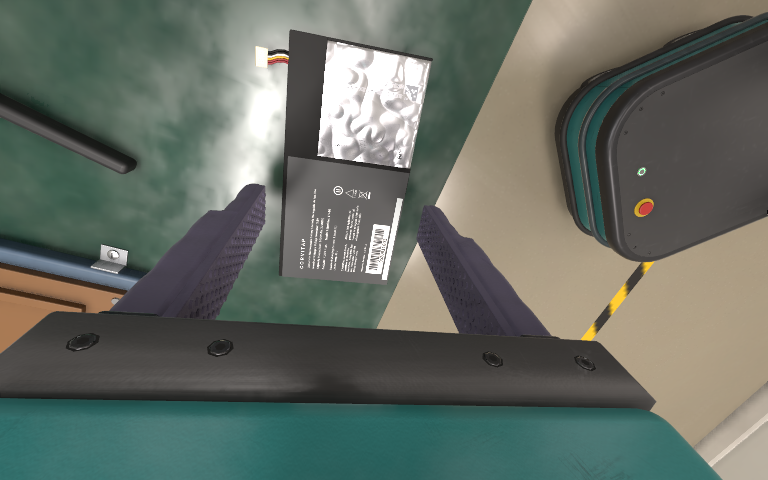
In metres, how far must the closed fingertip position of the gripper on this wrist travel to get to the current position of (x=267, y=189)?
0.06

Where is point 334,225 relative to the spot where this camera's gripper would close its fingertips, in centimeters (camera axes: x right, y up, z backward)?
(-1.1, -0.6, -2.7)

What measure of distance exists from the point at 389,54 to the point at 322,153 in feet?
0.23

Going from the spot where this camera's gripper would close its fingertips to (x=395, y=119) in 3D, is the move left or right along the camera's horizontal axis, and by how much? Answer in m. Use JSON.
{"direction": "right", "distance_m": 0.031}

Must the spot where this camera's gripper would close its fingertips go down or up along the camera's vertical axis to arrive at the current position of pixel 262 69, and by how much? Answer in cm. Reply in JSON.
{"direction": "up", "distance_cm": 8.0}

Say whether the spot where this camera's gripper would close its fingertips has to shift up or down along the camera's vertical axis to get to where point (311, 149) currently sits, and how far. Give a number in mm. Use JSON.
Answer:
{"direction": "up", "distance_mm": 40}

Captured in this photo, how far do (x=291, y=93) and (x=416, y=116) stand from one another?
75mm

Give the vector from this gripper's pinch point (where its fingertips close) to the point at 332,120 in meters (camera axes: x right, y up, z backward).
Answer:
(-0.008, 0.056, 0.002)

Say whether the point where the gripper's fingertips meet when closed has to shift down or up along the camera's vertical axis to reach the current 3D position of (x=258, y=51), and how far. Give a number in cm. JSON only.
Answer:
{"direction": "up", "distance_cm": 8.3}

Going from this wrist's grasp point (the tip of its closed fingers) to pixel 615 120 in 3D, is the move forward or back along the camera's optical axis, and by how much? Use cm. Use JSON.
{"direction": "forward", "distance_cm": 52.1}

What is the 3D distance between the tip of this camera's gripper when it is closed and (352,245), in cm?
4.1

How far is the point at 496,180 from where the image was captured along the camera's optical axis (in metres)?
1.04

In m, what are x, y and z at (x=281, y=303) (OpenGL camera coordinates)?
(-0.079, -0.049, -0.261)

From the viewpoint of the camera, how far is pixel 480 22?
19.3 cm

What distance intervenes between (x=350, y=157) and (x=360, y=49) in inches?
2.38

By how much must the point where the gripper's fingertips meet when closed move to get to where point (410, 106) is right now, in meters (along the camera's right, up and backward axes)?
(0.040, 0.065, 0.001)

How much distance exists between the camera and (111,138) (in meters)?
0.20

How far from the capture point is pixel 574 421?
0.211 ft

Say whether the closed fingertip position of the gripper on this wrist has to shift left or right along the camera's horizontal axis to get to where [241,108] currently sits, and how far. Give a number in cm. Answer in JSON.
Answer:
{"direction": "left", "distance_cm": 6.0}

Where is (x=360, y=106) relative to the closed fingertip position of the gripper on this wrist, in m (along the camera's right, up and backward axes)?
(0.009, 0.064, 0.004)
